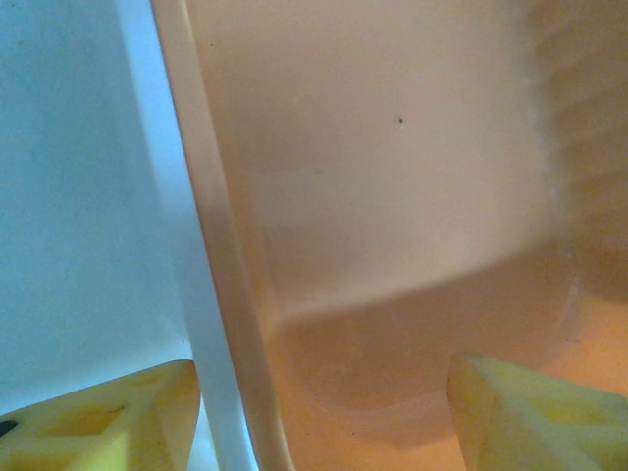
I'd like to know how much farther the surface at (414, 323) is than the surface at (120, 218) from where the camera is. 2.6 cm.
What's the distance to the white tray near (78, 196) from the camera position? 11.2 cm.
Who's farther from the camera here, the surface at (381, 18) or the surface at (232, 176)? The surface at (381, 18).
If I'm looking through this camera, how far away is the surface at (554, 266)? 16.2 cm.
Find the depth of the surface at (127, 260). 11.3 cm.
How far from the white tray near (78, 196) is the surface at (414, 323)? 11.8 cm.
